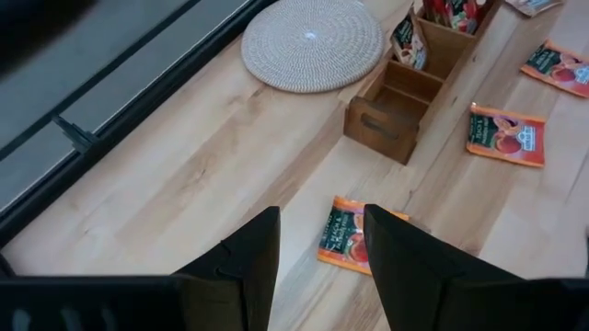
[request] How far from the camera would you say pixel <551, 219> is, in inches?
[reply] 10.9
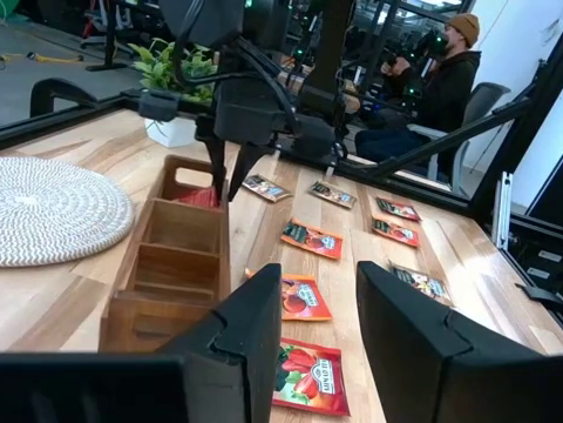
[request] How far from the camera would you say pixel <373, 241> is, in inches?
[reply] 21.1
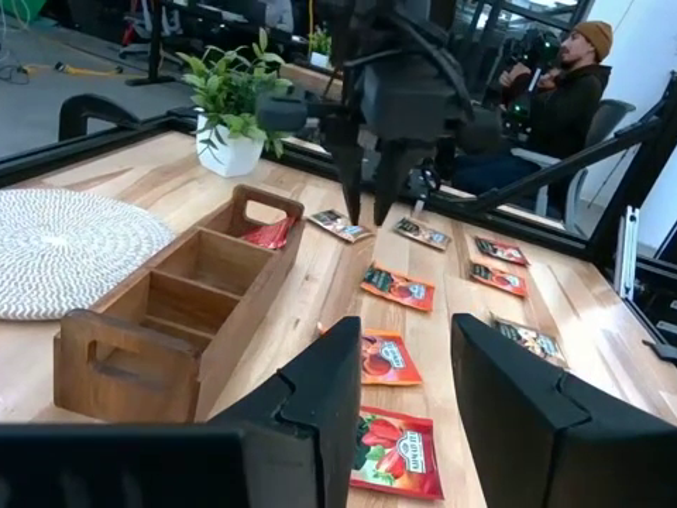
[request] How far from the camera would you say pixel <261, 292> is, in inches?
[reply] 13.4
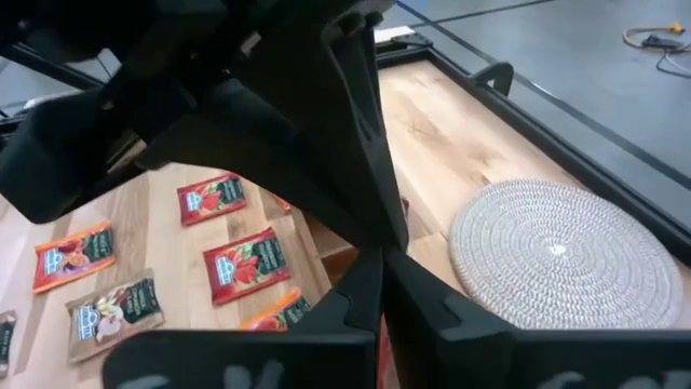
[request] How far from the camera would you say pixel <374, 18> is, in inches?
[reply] 4.2
